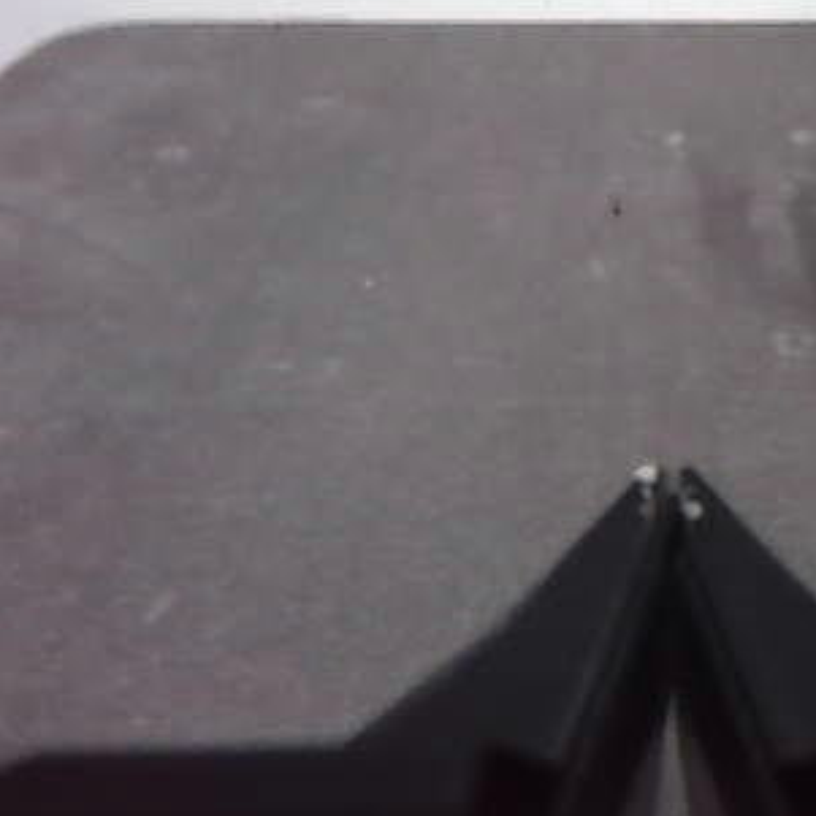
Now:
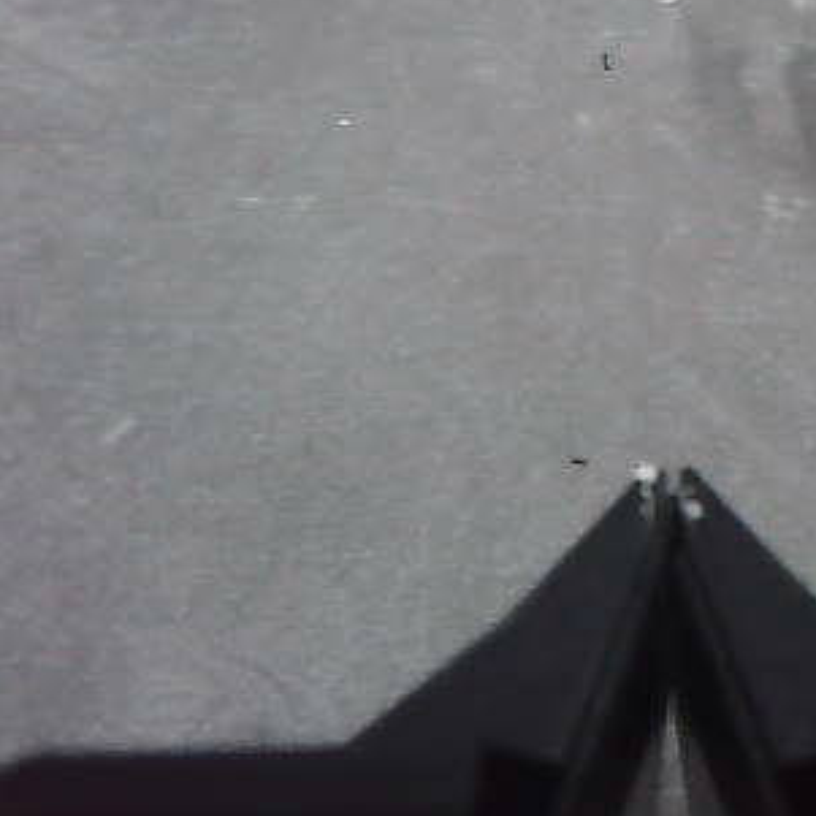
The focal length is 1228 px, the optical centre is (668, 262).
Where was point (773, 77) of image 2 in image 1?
[779, 213]
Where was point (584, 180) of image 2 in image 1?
[599, 328]
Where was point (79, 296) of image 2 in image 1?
[120, 473]
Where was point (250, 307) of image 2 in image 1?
[283, 476]
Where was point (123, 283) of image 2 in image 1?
[161, 458]
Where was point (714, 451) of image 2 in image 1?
hidden
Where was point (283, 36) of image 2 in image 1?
[308, 201]
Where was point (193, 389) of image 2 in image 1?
[230, 561]
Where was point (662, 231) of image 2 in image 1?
[676, 377]
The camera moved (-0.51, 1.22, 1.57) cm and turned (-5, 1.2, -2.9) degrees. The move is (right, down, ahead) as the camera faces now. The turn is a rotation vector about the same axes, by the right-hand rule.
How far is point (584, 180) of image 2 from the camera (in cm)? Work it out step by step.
Same point in image 1: (599, 328)
Lens distortion: small
Without the rotation = (599, 328) rotated by (5, -1.2, 2.9) degrees = (573, 217)
Parallax in y = 217 − 180 = 37 px
Pixels from centre = 217 − 262 = -45 px
Depth = (focal length × move down − pixels from centre × move ahead) ÷ parallax = (1228 × 1.22 − (-45) × 1.57) ÷ 37 = (1498.16 − (-70.65)) ÷ 37 = 1568.81 ÷ 37 = 42.4 cm
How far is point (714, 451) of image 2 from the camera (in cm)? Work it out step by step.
Same point in image 1: hidden, so can't triangulate
Depth by eye ≈ 31.3 cm
